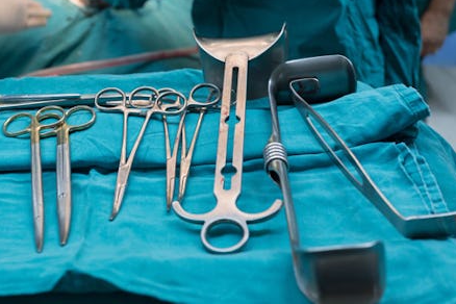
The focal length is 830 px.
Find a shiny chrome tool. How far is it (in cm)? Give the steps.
Position in the image: (237, 87)
Endpoints: (221, 252), (244, 40)
Apparent size = √((244 − 221)² + (252 − 40)²) = 213 px
Real size ≈ 23.2 cm
Distance = focal length × real size / apparent size = 830 × 23.2 / 213 = 90.4 cm
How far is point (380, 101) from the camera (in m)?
0.86
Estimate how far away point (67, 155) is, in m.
0.86
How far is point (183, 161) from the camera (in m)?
0.84
